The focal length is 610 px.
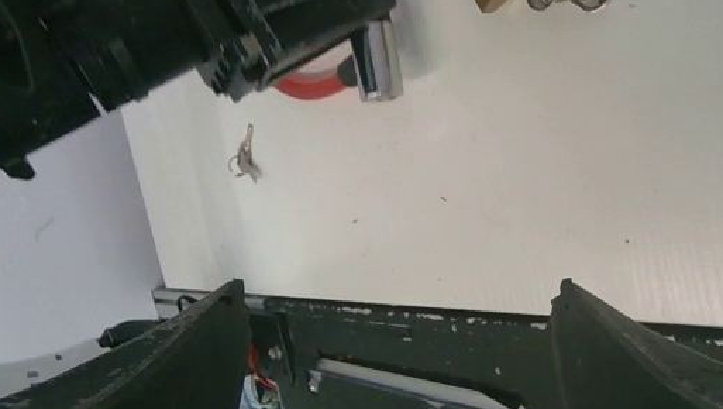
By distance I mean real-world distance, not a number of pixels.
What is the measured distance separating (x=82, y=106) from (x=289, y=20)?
10.3 centimetres

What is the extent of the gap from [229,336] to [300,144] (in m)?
0.362

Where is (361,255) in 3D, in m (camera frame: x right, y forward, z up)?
(0.001, 0.448, -0.038)

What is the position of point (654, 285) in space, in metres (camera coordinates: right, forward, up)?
(0.132, 0.263, -0.036)

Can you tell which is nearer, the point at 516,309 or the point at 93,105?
the point at 93,105

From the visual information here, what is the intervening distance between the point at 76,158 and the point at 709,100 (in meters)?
0.821

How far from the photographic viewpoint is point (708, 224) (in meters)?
0.238

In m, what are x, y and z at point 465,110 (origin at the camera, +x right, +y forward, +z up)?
(0.058, 0.334, 0.052)

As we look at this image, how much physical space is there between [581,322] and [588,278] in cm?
18.4

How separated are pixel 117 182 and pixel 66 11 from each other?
0.659 meters

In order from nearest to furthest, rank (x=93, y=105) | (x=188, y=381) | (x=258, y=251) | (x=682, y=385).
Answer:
(x=682, y=385) < (x=188, y=381) < (x=93, y=105) < (x=258, y=251)

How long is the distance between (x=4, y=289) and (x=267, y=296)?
0.421 meters

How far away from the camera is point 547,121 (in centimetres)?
29.1

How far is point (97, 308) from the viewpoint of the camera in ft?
2.839

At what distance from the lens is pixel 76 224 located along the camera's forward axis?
2.810ft

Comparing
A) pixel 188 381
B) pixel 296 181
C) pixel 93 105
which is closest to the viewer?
pixel 188 381

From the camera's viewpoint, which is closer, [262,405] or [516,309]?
[516,309]

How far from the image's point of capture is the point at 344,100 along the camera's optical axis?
0.424 meters

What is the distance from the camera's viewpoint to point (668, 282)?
10.10 inches

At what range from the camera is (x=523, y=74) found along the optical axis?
0.297m

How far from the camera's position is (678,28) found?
0.232m

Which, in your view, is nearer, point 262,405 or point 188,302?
point 262,405

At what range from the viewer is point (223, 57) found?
11.31 inches
